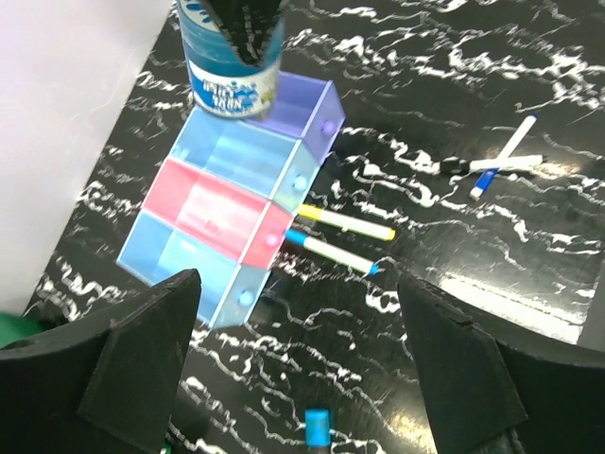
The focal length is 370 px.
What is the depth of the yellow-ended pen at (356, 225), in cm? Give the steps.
Actual size ≈ 12.3 cm
Edge pixels: (298, 209), (394, 236)
Size in pixels = √((394 - 298)² + (236 - 209)²) = 100 px
Depth = focal length · actual size / size in pixels = 370 · 12.3 / 100 = 45.5 cm
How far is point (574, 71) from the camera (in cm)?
40.5
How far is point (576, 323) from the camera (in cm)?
35.3
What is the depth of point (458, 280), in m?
0.396
